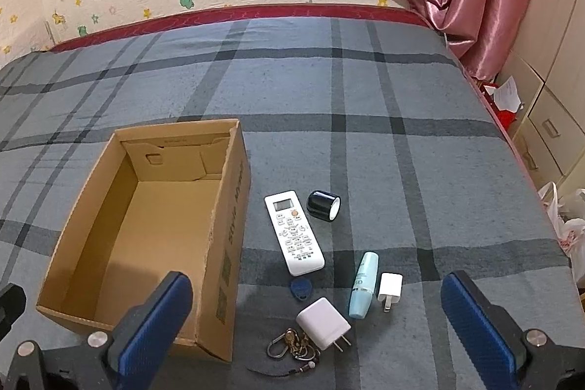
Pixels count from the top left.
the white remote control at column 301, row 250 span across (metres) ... 0.05
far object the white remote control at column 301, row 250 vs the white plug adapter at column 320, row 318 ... white remote control
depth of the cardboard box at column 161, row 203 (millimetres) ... 443
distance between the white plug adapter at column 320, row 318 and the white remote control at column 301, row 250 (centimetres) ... 10
